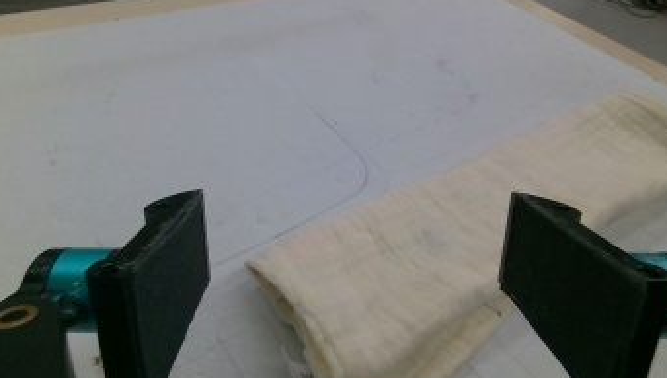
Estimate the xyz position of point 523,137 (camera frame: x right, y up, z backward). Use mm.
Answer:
(115, 31, -263)

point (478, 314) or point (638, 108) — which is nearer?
point (478, 314)

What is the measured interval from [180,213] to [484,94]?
295 millimetres

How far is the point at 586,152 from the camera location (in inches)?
10.40

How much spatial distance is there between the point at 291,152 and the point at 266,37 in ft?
0.441

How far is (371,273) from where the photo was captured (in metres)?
0.177

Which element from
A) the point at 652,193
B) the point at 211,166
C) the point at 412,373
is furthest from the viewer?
the point at 652,193

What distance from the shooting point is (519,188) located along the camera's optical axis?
0.749 feet

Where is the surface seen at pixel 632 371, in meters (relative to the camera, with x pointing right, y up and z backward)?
(0.047, -0.029, -0.067)

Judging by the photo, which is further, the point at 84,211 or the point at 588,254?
the point at 84,211

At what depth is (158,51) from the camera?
0.961ft

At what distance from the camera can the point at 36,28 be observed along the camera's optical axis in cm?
29.0

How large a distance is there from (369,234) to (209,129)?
4.66 inches

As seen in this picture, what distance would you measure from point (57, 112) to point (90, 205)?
0.254 feet

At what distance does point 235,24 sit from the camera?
33.8 centimetres

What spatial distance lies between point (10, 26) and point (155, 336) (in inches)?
13.14

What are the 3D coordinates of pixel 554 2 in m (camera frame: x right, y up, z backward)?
(1.368, 1.155, -2.694)

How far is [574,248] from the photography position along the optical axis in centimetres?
7.9

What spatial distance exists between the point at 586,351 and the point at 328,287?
0.100m

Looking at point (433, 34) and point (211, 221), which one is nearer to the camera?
point (211, 221)

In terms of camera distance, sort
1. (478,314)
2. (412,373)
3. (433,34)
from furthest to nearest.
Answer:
(433,34), (478,314), (412,373)

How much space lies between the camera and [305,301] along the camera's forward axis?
152 millimetres

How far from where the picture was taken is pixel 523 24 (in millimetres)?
443
